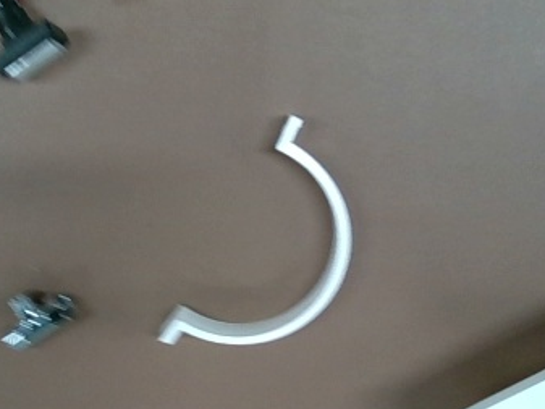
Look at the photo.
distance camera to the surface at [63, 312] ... 470 millimetres
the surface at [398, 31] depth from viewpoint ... 456 millimetres
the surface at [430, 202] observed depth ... 479 millimetres
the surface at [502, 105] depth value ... 468 millimetres
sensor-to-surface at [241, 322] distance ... 489 millimetres
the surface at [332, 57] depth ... 456 millimetres
